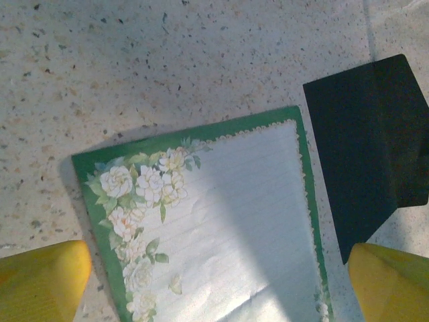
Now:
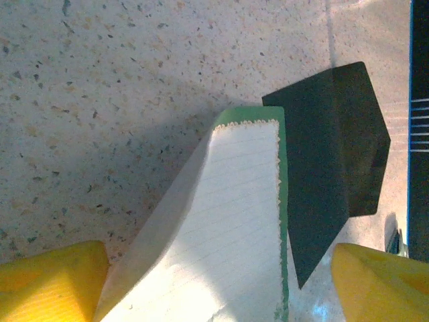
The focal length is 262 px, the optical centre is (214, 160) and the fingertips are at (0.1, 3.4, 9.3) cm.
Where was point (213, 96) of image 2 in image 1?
[261, 80]
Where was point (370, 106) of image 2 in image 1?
[413, 96]
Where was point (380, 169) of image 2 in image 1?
[427, 158]
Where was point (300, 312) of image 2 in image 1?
[345, 287]
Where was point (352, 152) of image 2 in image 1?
[396, 141]
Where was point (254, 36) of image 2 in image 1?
[295, 35]
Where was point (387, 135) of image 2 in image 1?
out of view
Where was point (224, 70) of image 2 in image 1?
[270, 61]
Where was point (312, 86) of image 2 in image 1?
[351, 77]
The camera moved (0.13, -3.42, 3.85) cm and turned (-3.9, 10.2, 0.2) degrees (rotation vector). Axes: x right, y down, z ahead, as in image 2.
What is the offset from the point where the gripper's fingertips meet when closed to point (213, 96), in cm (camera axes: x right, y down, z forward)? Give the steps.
In image 1: (261, 80)
Lens distortion: small
With the camera's turn undone = (261, 80) rotated by (3.9, -10.2, -0.2) degrees = (214, 61)
Parallax in y = 61 - 96 = -35 px
Pixels from centre = 61 - 160 = -99 px
Depth = (focal length × move down - pixels from centre × move ahead) / parallax = (262 × (-3.42) - (-99) × 3.85) / (-35) = (-896.04 - (-381.15)) / (-35) = -514.89 / (-35) = 14.7 cm
Right of the camera = (x - centre x) × depth / focal length = (213 - 214) × 14.7 / 262 = -0.1 cm
Down from the camera = (y - centre y) × depth / focal length = (96 - 160) × 14.7 / 262 = -3.6 cm
From the fingertips = (right, down, depth) - fingertips = (-0.1, -3.6, 14.7) - (0.1, 3.4, 9.3) = (-0.2, -7.0, 5.4) cm
If I closed now, would that point be between the fingertips? no
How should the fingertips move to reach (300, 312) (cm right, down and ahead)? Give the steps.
In image 1: (345, 287)
Lens distortion: small
With the camera's turn undone = (345, 287) rotated by (3.9, -10.2, -0.2) degrees = (289, 258)
Parallax in y = 258 - 312 = -54 px
Pixels from centre = 258 - 160 = 98 px
Depth = (focal length × move down - pixels from centre × move ahead) / parallax = (262 × (-3.42) - 98 × 3.85) / (-54) = (-896.04 - 377.3) / (-54) = -1273.34 / (-54) = 23.6 cm
Right of the camera ≈ 7.8 cm
Down from the camera ≈ 13.9 cm
From the fingertips = (right, down, depth) - fingertips = (7.8, 13.9, 23.6) - (0.1, 3.4, 9.3) = (7.7, 10.5, 14.3) cm
If I closed now, would that point be between the fingertips? no
